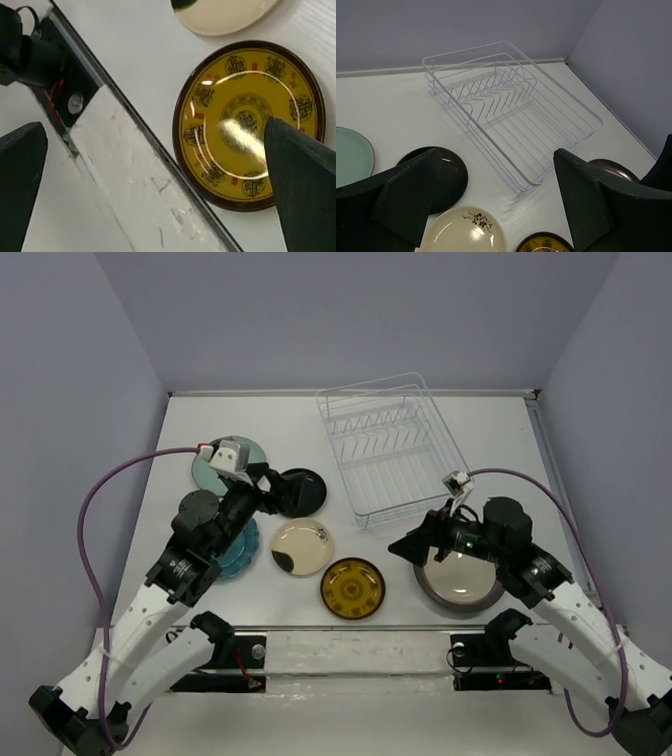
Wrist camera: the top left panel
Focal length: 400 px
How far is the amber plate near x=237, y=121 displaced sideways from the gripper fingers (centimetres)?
6.9 centimetres right.
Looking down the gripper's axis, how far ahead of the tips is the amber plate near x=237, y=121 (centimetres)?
12.3 centimetres.
